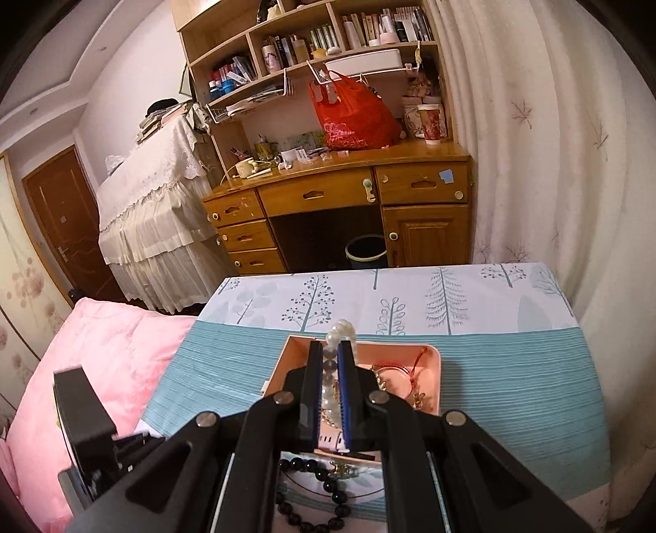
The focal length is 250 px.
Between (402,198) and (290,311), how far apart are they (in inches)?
25.54

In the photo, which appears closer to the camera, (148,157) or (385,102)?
(385,102)

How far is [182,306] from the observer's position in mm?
1542

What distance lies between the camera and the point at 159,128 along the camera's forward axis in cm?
104.2

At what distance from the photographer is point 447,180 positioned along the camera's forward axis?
0.74m

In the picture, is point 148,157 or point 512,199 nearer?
point 512,199

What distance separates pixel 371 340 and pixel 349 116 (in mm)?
853

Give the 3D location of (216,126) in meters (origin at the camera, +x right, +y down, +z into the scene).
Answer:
(-0.616, -0.850, 1.077)

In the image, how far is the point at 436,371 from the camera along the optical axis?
0.736 ft

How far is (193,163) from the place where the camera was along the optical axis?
42.74 inches

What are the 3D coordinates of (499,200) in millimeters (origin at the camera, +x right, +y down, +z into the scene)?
(402, -193, 466)

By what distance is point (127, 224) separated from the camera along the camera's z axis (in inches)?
50.14

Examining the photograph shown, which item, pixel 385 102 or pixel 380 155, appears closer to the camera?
pixel 380 155

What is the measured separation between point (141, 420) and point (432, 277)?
0.55m

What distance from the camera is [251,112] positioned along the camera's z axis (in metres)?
1.22

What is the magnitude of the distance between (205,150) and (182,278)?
78.3 cm

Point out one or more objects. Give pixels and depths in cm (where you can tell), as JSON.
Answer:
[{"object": "pearl bracelet", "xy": [340, 332]}, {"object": "black bead bracelet", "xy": [328, 483]}, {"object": "red bag", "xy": [352, 115], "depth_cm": 79.2}, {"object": "pink box", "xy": [434, 356], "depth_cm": 23.8}, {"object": "pink quilt", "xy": [102, 361]}, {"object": "wooden desk", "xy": [336, 192], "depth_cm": 90.5}]

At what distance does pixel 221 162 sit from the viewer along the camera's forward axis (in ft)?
3.90
